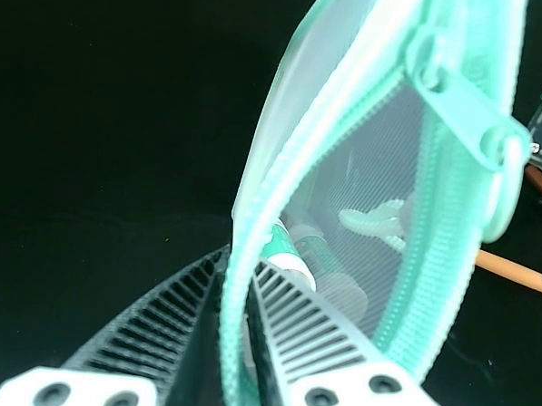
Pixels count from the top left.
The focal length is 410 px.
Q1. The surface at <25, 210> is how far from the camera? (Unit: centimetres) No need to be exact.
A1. 27 cm

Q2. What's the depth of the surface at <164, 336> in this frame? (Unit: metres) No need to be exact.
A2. 0.10 m

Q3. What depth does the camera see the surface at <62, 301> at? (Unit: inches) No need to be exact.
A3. 10 in

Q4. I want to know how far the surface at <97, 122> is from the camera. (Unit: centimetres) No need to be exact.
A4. 27 cm

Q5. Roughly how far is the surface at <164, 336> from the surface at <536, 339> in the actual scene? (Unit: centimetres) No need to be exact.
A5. 25 cm

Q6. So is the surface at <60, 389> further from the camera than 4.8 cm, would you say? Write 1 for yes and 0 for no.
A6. 1

